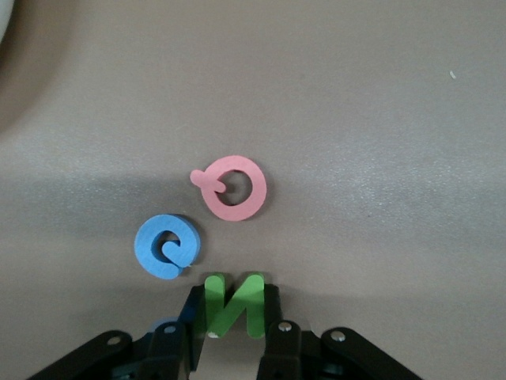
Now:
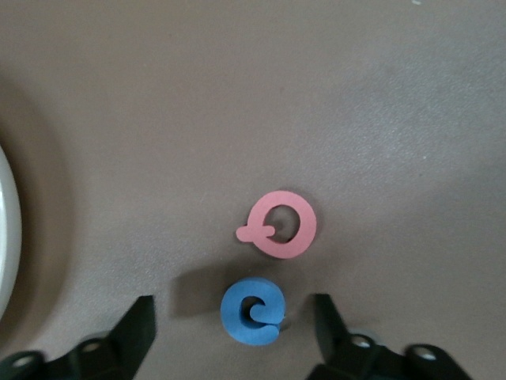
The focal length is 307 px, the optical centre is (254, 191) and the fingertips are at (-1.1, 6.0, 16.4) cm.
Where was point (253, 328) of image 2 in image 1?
[158, 259]
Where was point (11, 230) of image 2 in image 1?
out of view
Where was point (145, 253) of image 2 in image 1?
[101, 144]
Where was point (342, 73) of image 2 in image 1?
[360, 95]
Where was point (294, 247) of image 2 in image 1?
[232, 213]
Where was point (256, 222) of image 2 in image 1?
[213, 174]
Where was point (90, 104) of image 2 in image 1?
out of view
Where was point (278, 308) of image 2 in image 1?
[189, 255]
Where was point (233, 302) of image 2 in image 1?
[154, 229]
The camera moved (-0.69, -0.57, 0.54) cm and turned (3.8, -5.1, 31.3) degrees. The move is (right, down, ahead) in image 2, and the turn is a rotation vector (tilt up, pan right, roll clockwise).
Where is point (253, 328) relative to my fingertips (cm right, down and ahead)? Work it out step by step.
Match in image 1: (158, 259)
Lens distortion: small
Corrected for the turn = (158, 259) rotated by (-3.8, 5.1, -31.3) degrees = (239, 312)
Parallax in y = 312 - 328 = -16 px
Pixels from centre = 312 - 191 = 121 px
Depth = (focal length * move down - pixels from centre * move ahead) / parallax = (307 * (-0.57) - 121 * 0.54) / (-16) = (-174.99 - 65.34) / (-16) = -240.33 / (-16) = 15.0 cm
Right of the camera = (x - centre x) * depth / focal length = (253 - 254) * 15.0 / 307 = 0.0 cm
Down from the camera = (y - centre y) * depth / focal length = (328 - 191) * 15.0 / 307 = 6.7 cm
Offset = (right, down, depth) - fingertips = (0.0, 6.7, 15.0) - (-1.1, 6.0, 16.4) = (1.1, 0.7, -1.4) cm
Is that point where the fingertips would close? yes
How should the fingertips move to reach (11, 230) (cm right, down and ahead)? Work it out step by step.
Match in image 1: out of view, so can't triangulate
Depth by eye: about 15.2 cm
Right of the camera: about -12.2 cm
Down from the camera: about 2.0 cm
Offset = (right, down, depth) - fingertips = (-12.2, 2.0, 15.2) - (-1.1, 6.0, 16.4) = (-11.1, -4.0, -1.2) cm
Is that point where the fingertips would close? no
